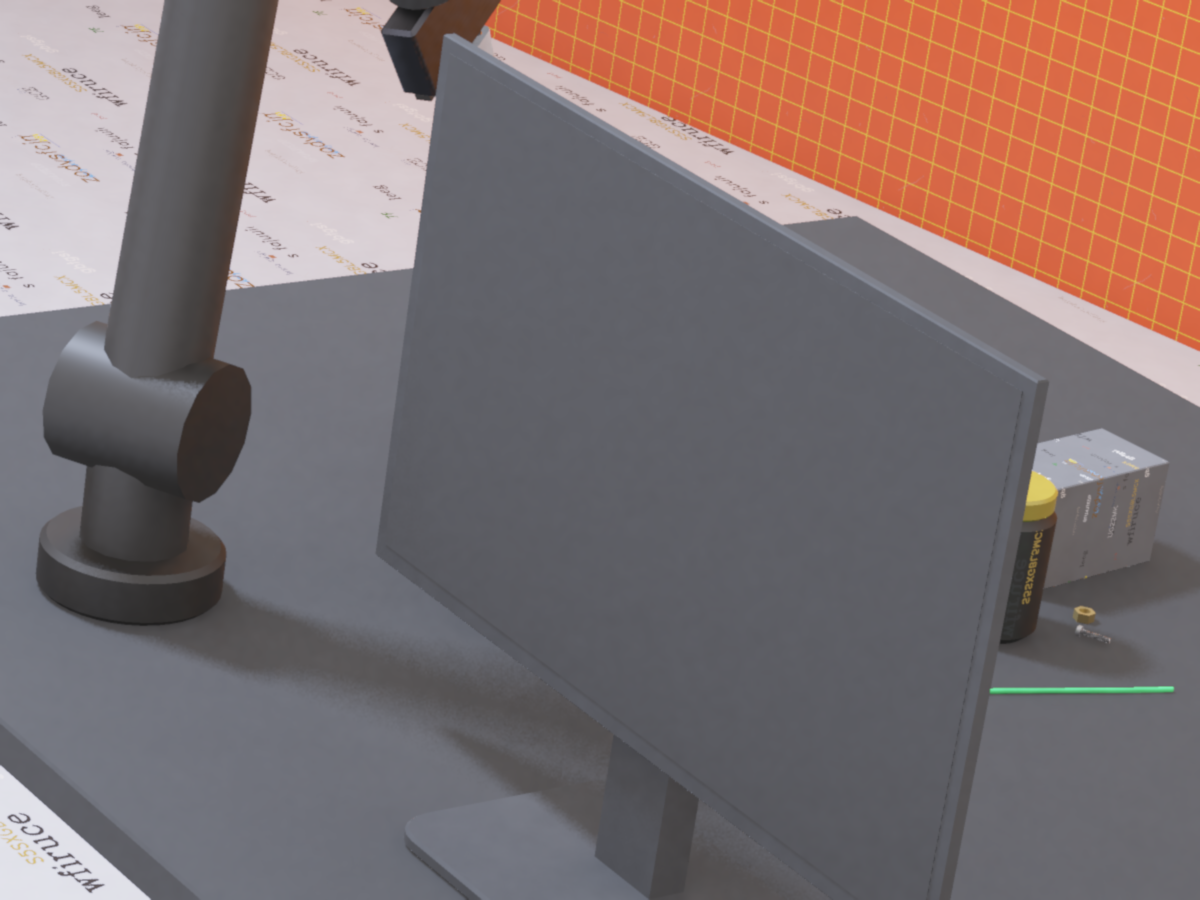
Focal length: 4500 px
In camera coordinates, the bolt at 1091,634 has a depth of 3.0 metres.
The depth of the surface at 825,708 is 2.4 metres.
The distance between the lens and the surface at 816,810 is 2.4 metres.
The surface at 773,37 has a depth from the camera of 6.1 metres.
